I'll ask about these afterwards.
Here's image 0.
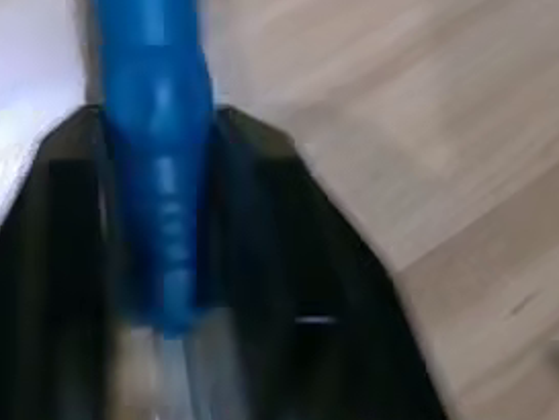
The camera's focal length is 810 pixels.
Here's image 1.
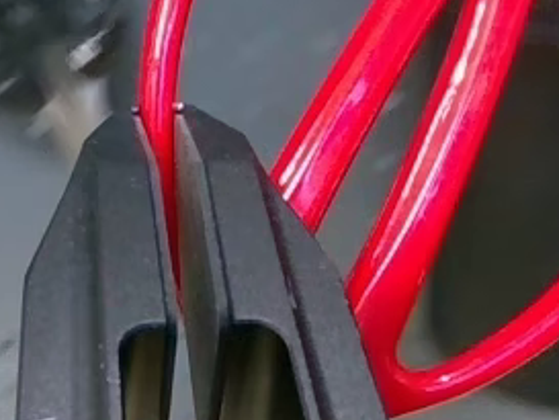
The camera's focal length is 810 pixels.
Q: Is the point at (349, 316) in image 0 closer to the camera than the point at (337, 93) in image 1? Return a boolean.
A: true
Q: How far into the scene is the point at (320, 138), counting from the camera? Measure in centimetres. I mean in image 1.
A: 11.6 cm
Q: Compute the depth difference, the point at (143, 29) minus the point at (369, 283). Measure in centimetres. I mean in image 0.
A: 2.3 cm
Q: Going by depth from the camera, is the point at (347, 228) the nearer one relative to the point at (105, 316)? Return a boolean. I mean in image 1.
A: false
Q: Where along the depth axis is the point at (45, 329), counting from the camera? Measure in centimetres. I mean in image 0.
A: 8.4 cm
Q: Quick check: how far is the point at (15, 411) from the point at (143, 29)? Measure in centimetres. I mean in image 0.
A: 6.4 cm
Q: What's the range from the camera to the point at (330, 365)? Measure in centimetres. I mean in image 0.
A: 9.0 cm
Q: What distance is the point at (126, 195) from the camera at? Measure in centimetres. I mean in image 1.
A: 10.1 cm
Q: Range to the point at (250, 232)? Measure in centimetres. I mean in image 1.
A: 9.7 cm
